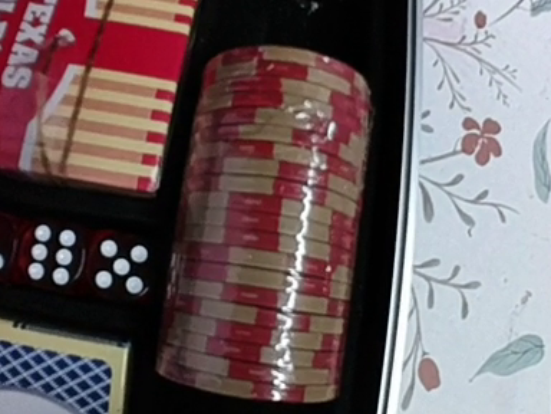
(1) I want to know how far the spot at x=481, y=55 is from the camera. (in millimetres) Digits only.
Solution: 159
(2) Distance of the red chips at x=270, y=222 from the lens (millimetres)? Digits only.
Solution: 88
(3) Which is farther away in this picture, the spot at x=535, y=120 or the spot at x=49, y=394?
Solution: spot at x=535, y=120
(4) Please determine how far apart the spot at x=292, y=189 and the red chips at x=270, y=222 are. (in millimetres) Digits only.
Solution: 7
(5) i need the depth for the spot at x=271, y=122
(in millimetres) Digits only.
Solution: 92
